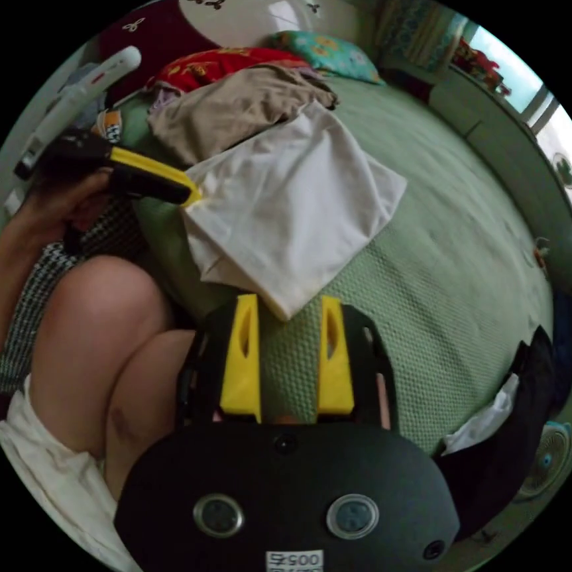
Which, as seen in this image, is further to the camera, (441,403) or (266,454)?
(441,403)

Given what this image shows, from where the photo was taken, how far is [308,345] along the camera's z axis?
0.162 meters

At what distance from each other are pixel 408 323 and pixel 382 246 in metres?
0.105

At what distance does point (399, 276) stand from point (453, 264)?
0.145m

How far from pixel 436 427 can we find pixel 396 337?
14.8cm

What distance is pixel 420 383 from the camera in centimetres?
16.2

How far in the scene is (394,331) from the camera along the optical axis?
7.48 inches

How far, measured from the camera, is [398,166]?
11.01 inches

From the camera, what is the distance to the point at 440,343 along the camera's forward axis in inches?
7.13

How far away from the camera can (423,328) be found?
0.187 m

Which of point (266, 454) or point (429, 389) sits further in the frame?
point (429, 389)

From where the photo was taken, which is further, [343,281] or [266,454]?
[343,281]

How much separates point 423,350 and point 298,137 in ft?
1.129

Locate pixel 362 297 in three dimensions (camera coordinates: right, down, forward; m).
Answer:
(0.088, 0.012, 0.201)

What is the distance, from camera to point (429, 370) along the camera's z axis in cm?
16.7

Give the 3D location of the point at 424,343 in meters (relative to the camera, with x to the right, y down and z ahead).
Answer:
(0.170, 0.066, 0.181)

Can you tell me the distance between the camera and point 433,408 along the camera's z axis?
0.491ft

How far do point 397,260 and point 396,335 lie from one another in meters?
0.095

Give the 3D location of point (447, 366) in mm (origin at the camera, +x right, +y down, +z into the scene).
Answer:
(215, 101, 171)

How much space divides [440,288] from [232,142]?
37.9 centimetres

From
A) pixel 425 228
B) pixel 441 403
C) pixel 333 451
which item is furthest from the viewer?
pixel 425 228

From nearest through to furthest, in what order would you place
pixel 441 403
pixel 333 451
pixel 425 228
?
1. pixel 333 451
2. pixel 441 403
3. pixel 425 228

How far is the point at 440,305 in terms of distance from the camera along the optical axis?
19.9cm
